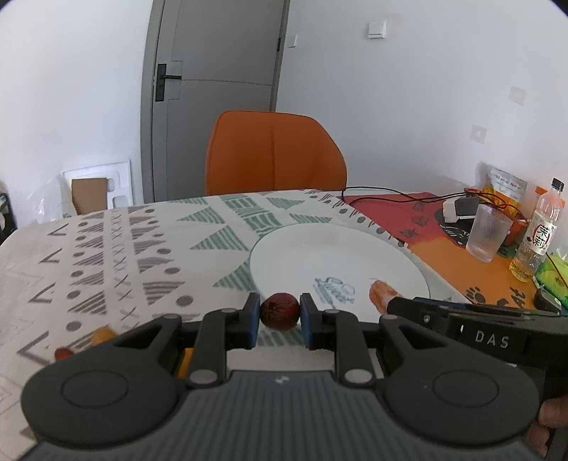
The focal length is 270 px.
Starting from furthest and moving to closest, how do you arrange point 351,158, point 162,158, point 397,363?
point 162,158 → point 351,158 → point 397,363

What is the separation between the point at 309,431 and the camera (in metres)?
0.042

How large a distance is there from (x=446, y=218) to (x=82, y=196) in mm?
1764

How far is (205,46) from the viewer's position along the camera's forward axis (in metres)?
1.240

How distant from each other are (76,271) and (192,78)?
1.474 meters

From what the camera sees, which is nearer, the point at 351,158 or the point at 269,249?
the point at 269,249

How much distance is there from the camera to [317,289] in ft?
0.981

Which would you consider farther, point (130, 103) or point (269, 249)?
point (130, 103)

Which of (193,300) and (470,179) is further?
(470,179)

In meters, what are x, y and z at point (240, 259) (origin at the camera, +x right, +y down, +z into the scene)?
(-0.052, 0.029, 0.333)

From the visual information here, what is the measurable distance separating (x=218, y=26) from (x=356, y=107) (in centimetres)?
101.9

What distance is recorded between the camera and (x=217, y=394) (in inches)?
2.06

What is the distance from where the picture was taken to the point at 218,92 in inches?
56.62

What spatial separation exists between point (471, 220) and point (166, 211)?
0.728 m

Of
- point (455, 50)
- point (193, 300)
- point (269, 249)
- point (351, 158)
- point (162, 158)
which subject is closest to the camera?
point (193, 300)

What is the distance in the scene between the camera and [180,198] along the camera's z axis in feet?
5.445

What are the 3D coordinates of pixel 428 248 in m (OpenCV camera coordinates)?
(0.280, 0.020, 0.450)

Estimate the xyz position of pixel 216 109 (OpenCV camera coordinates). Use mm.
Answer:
(-411, -803, 1491)

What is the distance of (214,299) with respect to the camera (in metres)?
0.267

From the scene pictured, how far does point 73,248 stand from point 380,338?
15.69 inches

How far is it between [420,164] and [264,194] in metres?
0.649

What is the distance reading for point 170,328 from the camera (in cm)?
8.3

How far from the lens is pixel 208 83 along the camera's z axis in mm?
1376
